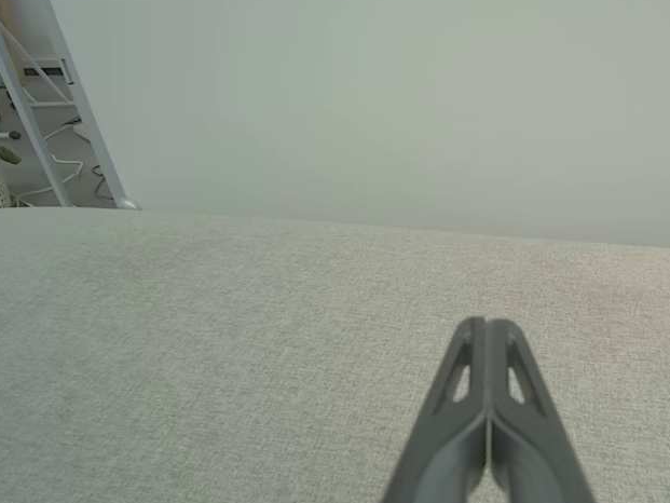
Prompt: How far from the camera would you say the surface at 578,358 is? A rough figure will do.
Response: The surface at 578,358 is at a depth of 289 mm.

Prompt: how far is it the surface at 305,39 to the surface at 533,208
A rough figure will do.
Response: The straight-line distance between the surface at 305,39 and the surface at 533,208 is 342 mm.

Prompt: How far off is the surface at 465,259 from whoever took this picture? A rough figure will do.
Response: Looking through the camera, the surface at 465,259 is about 419 mm away.

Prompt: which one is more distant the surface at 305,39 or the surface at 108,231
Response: Of the surface at 305,39 and the surface at 108,231, the more remote from the camera is the surface at 305,39.

